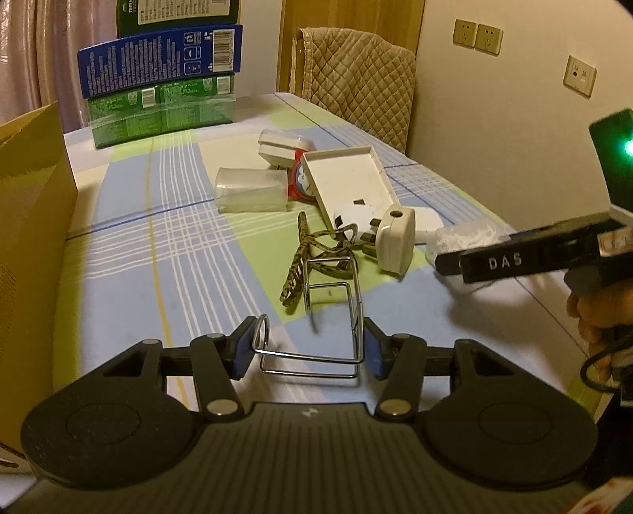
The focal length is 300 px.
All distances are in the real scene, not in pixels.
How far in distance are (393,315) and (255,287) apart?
103 millimetres

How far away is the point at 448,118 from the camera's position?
2.666ft

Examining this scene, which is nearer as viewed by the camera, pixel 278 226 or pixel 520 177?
pixel 278 226

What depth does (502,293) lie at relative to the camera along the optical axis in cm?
22.9

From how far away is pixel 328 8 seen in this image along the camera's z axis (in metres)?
0.585

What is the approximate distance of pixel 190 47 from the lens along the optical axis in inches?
14.35

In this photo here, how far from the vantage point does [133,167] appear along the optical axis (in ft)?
1.147

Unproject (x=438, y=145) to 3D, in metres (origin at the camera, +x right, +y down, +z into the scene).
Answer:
(0.430, -0.355, 0.884)

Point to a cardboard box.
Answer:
(31, 245)

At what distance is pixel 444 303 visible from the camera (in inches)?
8.56

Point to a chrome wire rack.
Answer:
[332, 316]

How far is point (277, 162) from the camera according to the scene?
0.334 m

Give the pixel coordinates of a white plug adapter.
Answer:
[395, 245]

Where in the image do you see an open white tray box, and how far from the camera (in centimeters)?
[348, 178], 29.4 centimeters

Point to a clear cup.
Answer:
(251, 190)

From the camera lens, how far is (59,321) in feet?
0.536

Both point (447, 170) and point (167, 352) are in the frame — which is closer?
point (167, 352)

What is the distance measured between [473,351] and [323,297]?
14.0 centimetres

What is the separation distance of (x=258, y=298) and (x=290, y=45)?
2.272 ft

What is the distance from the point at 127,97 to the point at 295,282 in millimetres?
428

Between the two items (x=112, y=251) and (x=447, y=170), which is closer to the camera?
(x=112, y=251)

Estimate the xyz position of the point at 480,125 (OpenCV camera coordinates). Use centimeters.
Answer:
(51.0, -37.6, 72.4)
